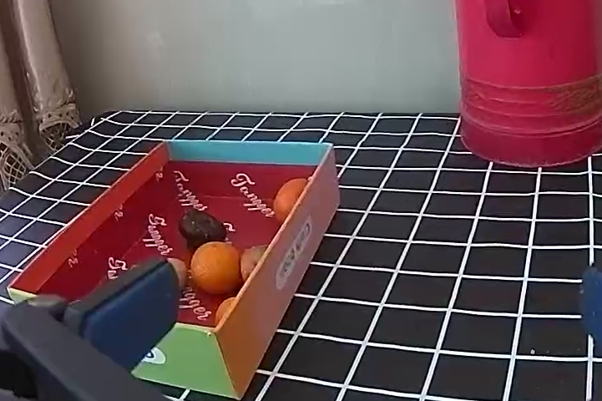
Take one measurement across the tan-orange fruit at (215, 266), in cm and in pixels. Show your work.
True size ≈ 3.7 cm
Edges: (215, 241), (215, 294)
Size in pixels = 294 - 241 = 53 px
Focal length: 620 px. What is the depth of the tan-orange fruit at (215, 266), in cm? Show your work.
Distance = focal length * true size / size in pixels = 620 * 3.7 / 53 = 43.3 cm
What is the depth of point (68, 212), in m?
0.547
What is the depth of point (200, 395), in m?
0.329
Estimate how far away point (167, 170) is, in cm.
54.2
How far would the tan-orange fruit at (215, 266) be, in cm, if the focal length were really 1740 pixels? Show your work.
Distance = focal length * true size / size in pixels = 1740 * 3.7 / 53 = 121.5 cm
